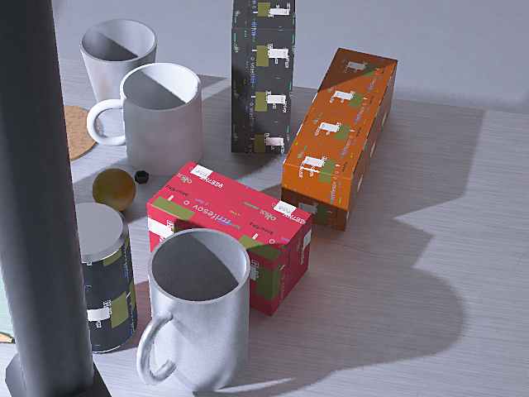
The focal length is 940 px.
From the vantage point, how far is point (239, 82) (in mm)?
938

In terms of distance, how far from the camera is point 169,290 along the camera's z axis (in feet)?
2.606

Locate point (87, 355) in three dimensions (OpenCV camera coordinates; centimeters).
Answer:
(-10.8, 9.5, 57.5)

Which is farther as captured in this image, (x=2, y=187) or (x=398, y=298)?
(x=398, y=298)

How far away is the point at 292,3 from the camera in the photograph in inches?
36.51

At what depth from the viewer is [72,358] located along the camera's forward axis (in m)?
0.561

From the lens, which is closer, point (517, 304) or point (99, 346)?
point (99, 346)

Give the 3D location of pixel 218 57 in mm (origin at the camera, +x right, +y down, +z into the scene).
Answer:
(-116, -356, 2383)

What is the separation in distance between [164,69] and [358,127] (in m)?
0.211

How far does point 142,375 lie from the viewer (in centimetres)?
72.9

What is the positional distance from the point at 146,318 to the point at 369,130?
284mm

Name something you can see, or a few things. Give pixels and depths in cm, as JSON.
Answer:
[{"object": "mug", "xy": [156, 130], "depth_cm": 93.2}, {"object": "box", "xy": [242, 218], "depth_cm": 82.7}]

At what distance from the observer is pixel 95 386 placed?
598 mm

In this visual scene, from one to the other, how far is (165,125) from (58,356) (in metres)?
0.410

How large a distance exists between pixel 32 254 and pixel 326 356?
38.1 centimetres

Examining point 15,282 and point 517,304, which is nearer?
point 15,282

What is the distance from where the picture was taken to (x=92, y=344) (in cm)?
79.7

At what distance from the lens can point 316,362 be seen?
0.809 m
